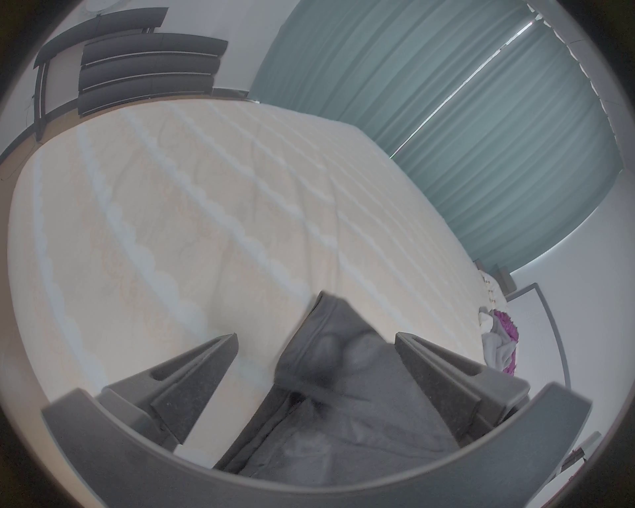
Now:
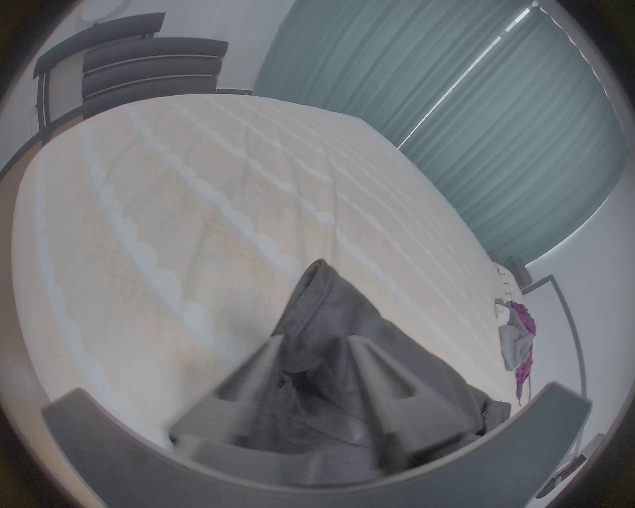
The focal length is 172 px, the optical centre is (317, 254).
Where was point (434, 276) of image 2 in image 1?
[423, 290]
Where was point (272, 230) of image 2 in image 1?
[283, 256]
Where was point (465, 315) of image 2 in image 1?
[451, 324]
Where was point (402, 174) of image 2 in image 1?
[396, 186]
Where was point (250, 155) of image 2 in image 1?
[257, 173]
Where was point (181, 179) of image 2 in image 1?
[192, 201]
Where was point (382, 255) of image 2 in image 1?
[378, 274]
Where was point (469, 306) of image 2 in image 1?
[454, 316]
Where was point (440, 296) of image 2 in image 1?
[428, 309]
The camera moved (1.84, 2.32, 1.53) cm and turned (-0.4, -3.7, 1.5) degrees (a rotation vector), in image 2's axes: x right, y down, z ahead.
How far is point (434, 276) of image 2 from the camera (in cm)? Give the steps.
Match in image 1: (423, 290)
Lens distortion: too large to triangulate
Depth ≈ 27.3 cm
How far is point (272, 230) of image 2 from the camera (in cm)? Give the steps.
Match in image 1: (283, 256)
Lens distortion: small
With the camera's turn undone = (283, 256) rotated by (0.4, 3.7, -1.5) degrees = (294, 256)
Parallax in y = 256 - 230 = 26 px
Pixels from centre = 256 - 254 = 2 px
Depth = (focal length · move down - pixels from centre · move ahead) / parallax = (172 · 2.32 - 2 · 1.53) / 26 = (399.04 - 3.06) / 26 = 395.98 / 26 = 15.2 cm
